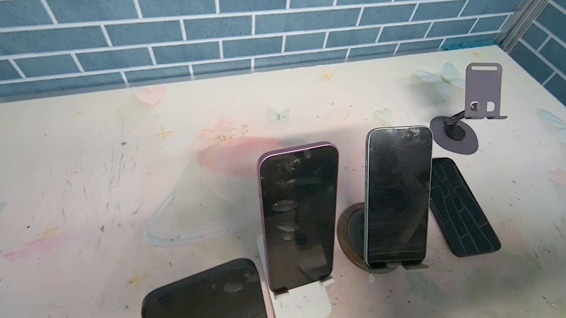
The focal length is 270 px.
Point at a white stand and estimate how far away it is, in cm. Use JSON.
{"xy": [302, 305], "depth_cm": 31.4}
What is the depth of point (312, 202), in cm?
24.5
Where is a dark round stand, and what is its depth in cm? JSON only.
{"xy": [351, 219], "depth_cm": 37.1}
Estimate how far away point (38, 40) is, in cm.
43.2
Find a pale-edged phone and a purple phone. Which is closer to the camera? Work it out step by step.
Pale-edged phone: pixel (397, 146), depth ≈ 28.6 cm
Purple phone: pixel (297, 171), depth ≈ 22.8 cm
Depths: 22.8 < 28.6
Closer: purple phone
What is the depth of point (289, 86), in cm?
51.7
